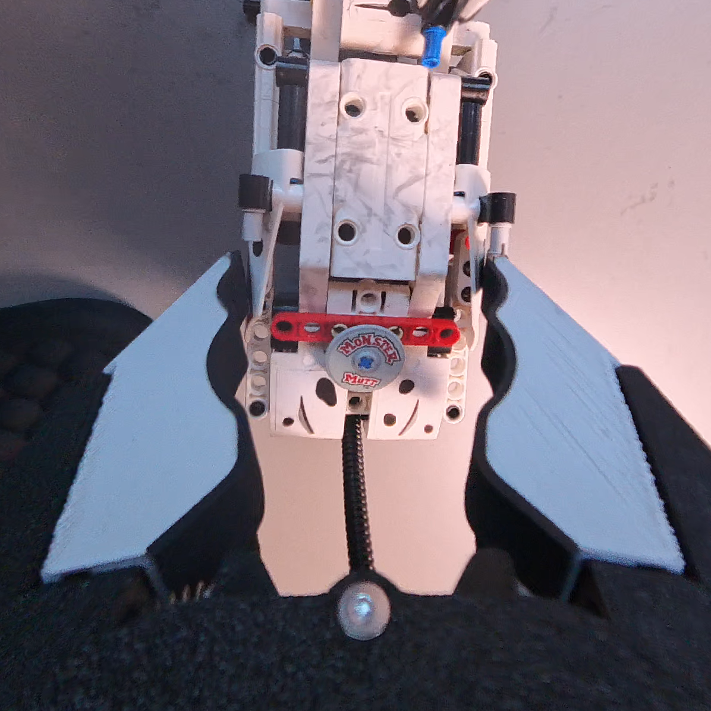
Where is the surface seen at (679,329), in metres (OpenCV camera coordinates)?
(0.162, -0.015, 0.234)

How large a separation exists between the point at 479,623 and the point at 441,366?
100 mm

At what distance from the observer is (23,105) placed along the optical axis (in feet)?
0.598

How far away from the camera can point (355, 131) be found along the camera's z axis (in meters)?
0.119

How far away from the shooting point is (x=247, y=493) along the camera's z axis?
0.075 metres

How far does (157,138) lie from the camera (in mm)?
190

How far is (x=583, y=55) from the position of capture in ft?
0.624

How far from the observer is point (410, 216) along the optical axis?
12.5 centimetres

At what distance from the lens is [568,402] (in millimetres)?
84

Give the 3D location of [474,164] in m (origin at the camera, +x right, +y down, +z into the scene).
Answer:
(0.033, -0.054, 0.127)

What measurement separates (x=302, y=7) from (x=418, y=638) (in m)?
0.150

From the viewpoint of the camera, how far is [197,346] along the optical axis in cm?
9.7

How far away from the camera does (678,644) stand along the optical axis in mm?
56

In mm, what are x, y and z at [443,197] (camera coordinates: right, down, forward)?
(24, -44, 124)
